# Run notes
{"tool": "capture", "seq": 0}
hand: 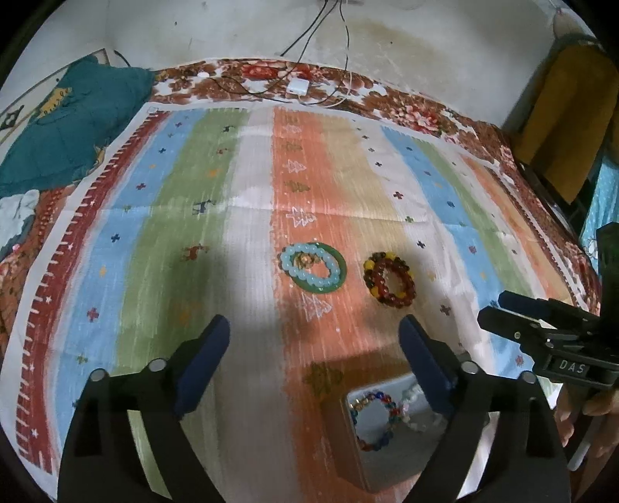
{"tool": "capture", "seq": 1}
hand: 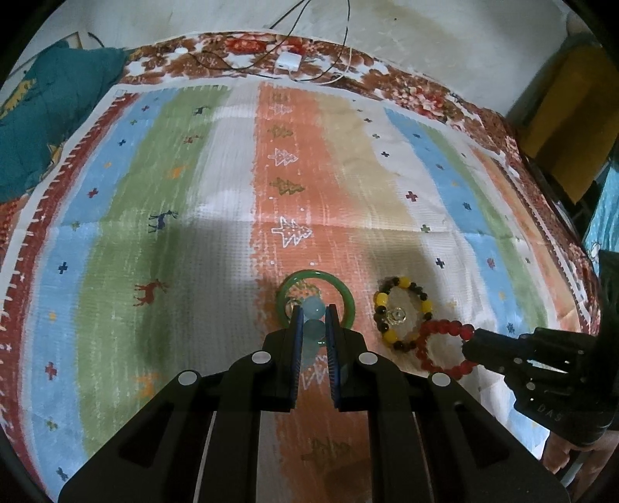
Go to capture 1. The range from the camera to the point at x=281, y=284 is 22cm.
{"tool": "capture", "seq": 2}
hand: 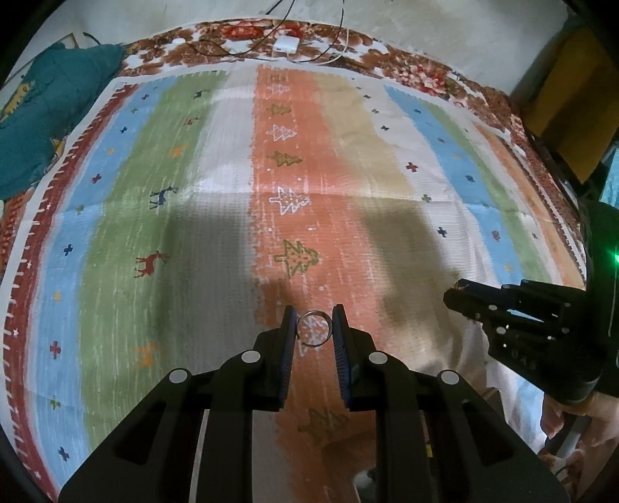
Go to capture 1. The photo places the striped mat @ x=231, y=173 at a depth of 27cm.
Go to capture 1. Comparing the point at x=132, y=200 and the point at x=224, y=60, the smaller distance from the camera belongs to the point at x=132, y=200.
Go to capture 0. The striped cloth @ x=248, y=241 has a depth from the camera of 30cm.
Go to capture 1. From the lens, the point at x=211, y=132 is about 31cm away.
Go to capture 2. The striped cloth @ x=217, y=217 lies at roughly 22cm from the camera.
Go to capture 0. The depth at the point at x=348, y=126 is 57cm.
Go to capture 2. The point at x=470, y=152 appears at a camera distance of 43cm.
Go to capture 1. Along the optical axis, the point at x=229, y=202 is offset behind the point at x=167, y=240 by 4cm.
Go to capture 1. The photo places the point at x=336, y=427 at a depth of 16cm.
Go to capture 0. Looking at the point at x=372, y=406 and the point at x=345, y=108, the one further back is the point at x=345, y=108.
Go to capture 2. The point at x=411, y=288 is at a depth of 23cm.
